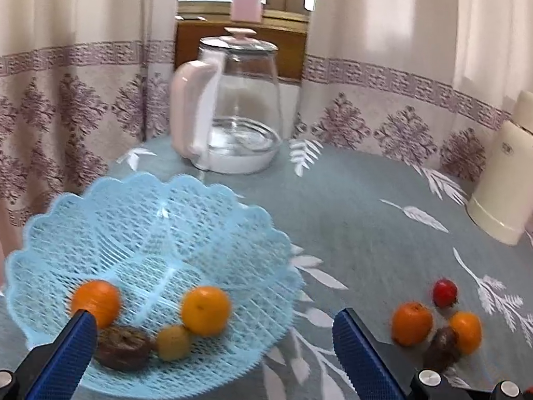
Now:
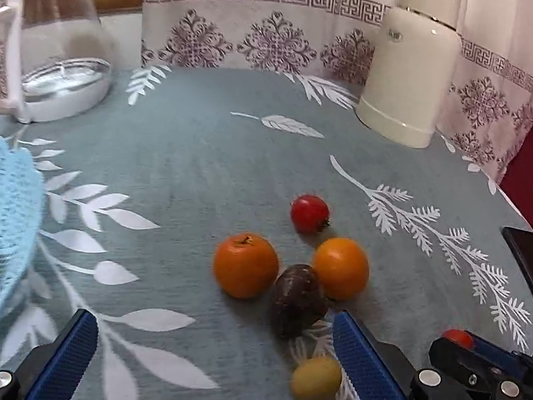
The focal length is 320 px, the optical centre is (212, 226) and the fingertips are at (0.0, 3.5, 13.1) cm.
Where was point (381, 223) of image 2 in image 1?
[485, 305]
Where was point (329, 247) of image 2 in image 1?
[460, 317]
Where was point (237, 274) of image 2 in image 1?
[411, 329]
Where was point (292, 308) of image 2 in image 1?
[446, 354]
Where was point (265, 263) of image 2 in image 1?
[427, 323]
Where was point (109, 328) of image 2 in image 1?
[324, 358]
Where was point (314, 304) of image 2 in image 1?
[456, 352]
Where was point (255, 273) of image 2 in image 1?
[422, 329]
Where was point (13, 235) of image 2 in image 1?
[238, 274]
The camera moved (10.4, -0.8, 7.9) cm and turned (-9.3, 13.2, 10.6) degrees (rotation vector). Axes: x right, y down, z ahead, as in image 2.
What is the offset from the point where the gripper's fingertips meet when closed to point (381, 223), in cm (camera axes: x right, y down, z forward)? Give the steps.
Match in image 1: (485, 305)
Lens distortion: too large to triangulate
Depth by eye ≈ 24.8 cm
Right of the camera ≈ 14.5 cm
Down from the camera ≈ -0.3 cm
Offset = (right, down, depth) - fingertips = (14.5, -0.3, 24.8) - (0.0, 3.5, 13.1) = (14.5, -3.8, 11.7) cm
Between the fingers? no
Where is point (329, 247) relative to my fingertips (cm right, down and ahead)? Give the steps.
Match in image 1: (460, 317)
Lens distortion: too large to triangulate
Depth by eye ≈ 19.0 cm
Right of the camera ≈ 7.3 cm
Down from the camera ≈ 1.3 cm
Offset = (right, down, depth) - fingertips = (7.3, 1.3, 19.0) - (0.0, 3.5, 13.1) = (7.3, -2.2, 5.9) cm
Between the fingers? no
